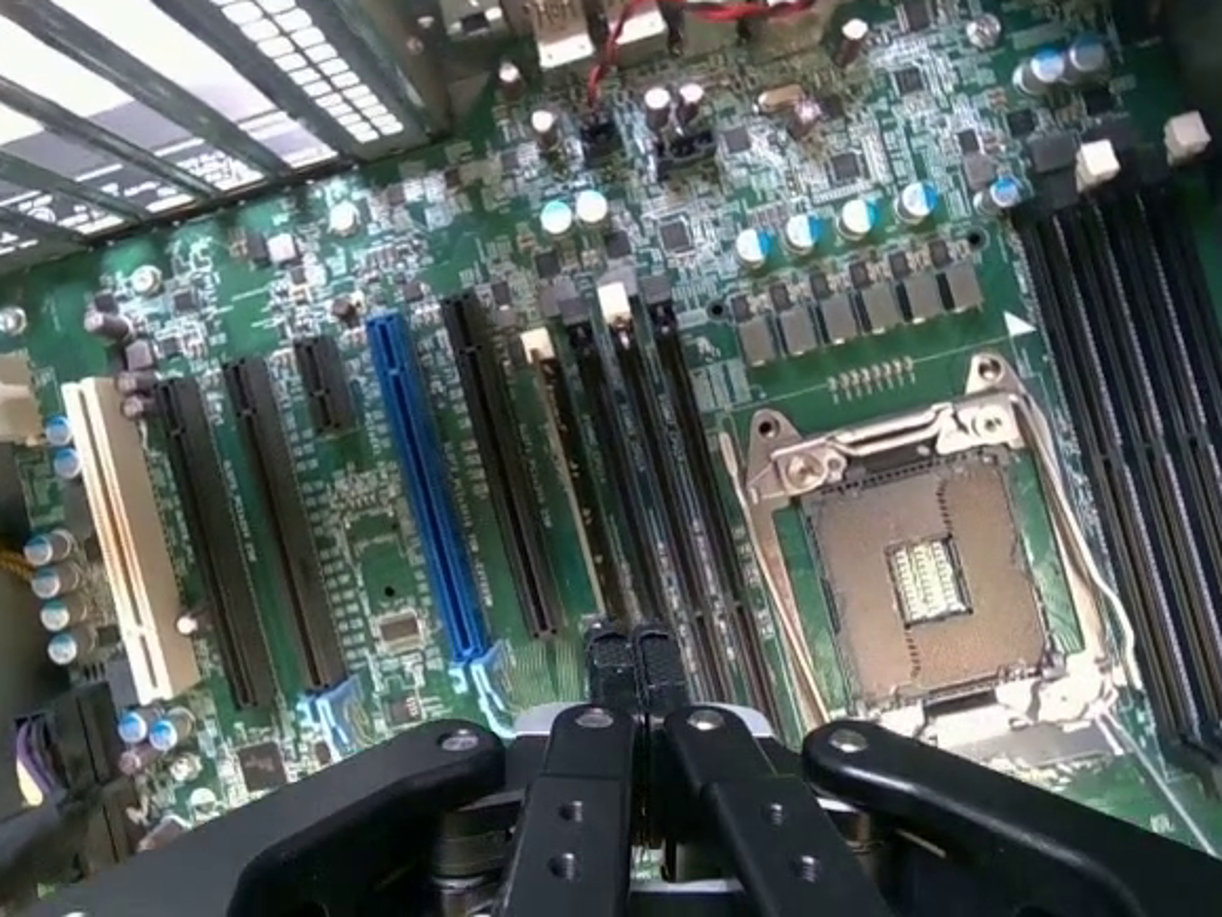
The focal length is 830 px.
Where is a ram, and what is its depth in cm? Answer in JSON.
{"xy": [574, 488], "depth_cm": 21.4}
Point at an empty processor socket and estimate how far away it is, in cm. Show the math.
Position in the image: (928, 568)
Edge pixels: (899, 475), (958, 695)
Apparent size = sqrt((958 - 899)**2 + (695 - 475)**2) = 228 px
Physical size ~ 5.6 cm
Depth = focal length * physical size / apparent size = 830 * 5.6 / 228 = 20.4 cm
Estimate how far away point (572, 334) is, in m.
0.203
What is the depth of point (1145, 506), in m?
0.200
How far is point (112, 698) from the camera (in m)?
0.226
